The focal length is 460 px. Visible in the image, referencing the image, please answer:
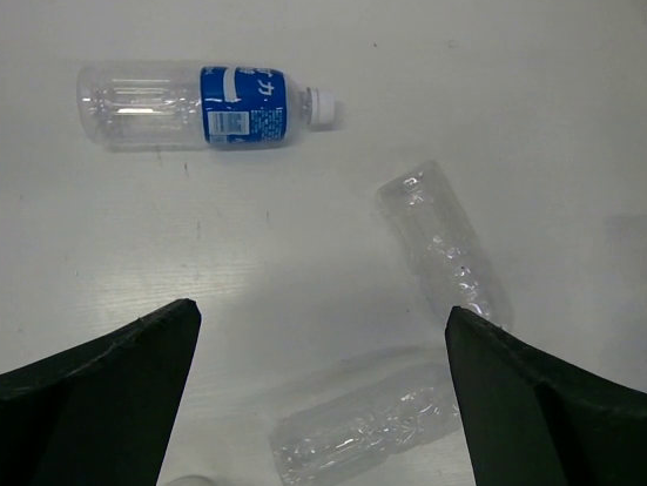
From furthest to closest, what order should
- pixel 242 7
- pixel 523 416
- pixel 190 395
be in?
pixel 242 7
pixel 190 395
pixel 523 416

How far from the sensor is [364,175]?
45.0 centimetres

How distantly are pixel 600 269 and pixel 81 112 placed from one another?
0.522 metres

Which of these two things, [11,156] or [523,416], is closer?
[523,416]

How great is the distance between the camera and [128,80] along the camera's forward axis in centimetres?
42.7

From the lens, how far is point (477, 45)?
1.582 feet

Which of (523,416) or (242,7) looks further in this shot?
(242,7)

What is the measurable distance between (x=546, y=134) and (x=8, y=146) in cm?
51.6

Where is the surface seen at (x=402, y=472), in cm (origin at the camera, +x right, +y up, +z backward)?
(7.5, -21.8, -42.5)

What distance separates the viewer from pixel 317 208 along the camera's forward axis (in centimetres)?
44.1

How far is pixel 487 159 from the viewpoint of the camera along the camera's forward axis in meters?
0.470

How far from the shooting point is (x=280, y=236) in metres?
0.433

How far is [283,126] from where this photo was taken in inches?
15.68

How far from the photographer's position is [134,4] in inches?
17.20

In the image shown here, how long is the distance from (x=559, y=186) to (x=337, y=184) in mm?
238

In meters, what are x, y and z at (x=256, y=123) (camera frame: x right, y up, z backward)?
(-0.056, 0.099, -0.391)

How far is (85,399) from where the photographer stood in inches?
3.39

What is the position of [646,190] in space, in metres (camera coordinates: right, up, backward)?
(0.356, 0.058, -0.494)

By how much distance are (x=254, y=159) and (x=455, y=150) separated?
201 millimetres

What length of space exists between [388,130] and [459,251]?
139 millimetres

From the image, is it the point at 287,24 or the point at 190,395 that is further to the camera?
the point at 287,24

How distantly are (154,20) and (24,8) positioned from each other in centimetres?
11.0

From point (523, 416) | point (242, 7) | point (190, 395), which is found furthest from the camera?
point (242, 7)
